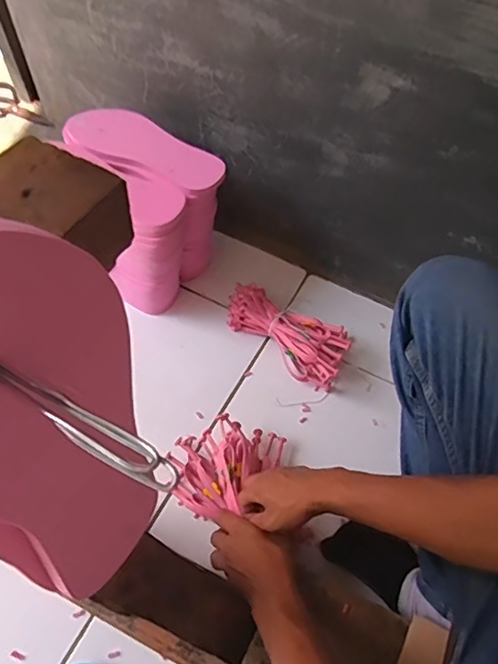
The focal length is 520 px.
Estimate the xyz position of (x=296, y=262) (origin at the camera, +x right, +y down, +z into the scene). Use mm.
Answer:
(84, -122, 905)

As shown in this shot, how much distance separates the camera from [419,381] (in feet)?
1.58

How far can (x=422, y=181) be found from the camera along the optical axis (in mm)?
667

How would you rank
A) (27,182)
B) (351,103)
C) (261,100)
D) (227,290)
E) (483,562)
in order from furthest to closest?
(227,290), (261,100), (351,103), (483,562), (27,182)

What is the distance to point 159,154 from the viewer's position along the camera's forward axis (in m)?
0.74

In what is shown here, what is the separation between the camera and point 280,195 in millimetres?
814

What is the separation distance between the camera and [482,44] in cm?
51.3

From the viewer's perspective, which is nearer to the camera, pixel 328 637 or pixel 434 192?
pixel 328 637

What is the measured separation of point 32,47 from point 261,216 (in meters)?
0.45

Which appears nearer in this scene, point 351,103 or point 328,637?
point 328,637

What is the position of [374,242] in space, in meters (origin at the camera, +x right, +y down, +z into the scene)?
(0.194, -0.137, 0.786)

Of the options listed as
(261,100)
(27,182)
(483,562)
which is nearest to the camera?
(27,182)

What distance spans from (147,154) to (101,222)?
1.802ft

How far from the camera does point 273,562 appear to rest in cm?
53.7

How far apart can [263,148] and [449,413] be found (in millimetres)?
485

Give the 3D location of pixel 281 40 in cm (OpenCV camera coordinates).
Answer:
(4.0, -35.4, 63.2)

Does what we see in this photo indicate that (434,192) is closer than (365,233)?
Yes

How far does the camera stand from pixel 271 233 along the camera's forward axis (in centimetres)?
88.6

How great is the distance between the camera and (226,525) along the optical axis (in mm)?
613

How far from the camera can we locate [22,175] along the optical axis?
0.23 meters

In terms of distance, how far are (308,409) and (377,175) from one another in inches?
13.78

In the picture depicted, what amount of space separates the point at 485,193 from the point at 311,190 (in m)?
0.25

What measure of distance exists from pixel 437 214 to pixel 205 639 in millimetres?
576
